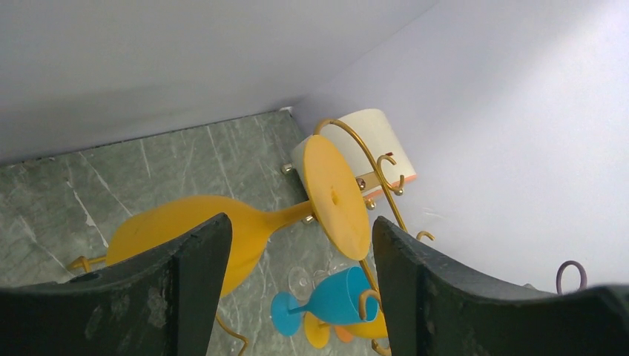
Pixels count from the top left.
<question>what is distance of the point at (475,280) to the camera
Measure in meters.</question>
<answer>0.072 m</answer>
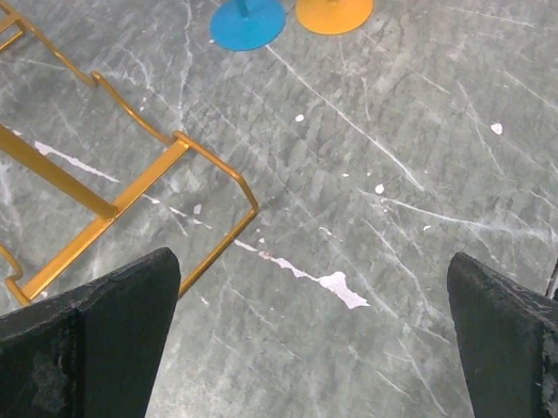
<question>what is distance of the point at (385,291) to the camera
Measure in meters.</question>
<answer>0.308 m</answer>
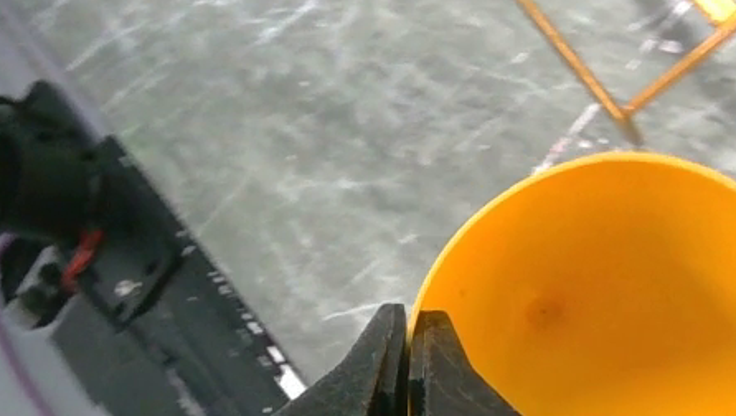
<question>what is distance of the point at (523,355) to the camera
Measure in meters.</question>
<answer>0.180 m</answer>
